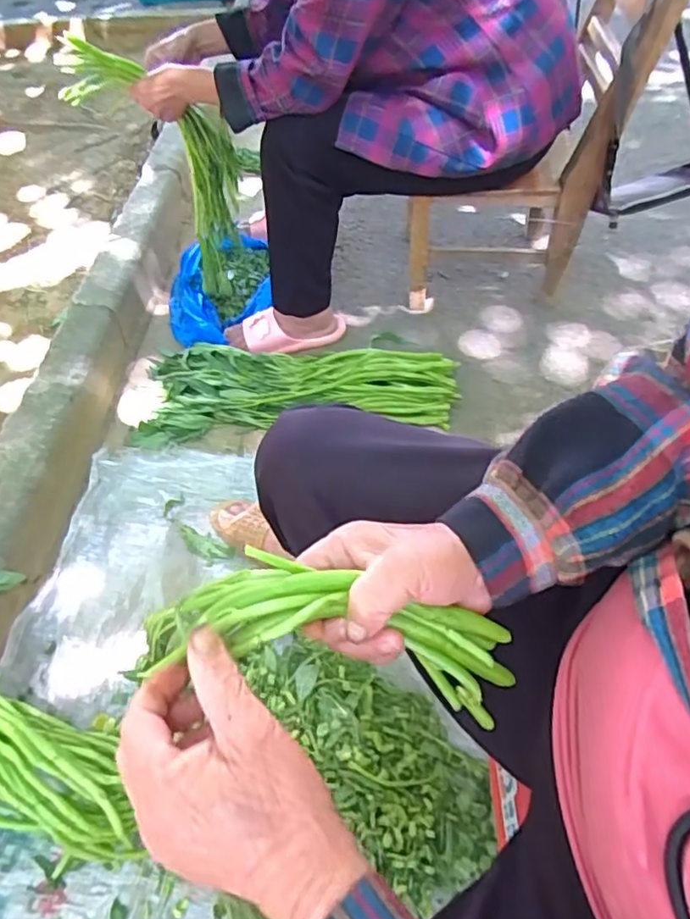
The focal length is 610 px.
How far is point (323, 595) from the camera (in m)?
0.31
